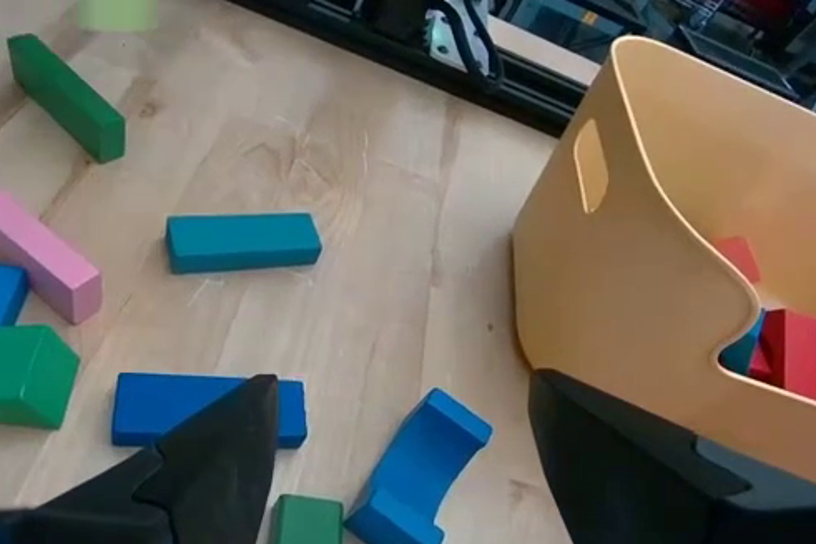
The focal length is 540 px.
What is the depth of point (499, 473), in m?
0.242
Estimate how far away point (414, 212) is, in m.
0.329
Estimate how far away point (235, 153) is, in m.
0.308
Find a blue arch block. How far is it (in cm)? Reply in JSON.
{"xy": [446, 433], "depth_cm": 21.7}
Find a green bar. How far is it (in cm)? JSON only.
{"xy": [72, 102], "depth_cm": 25.8}
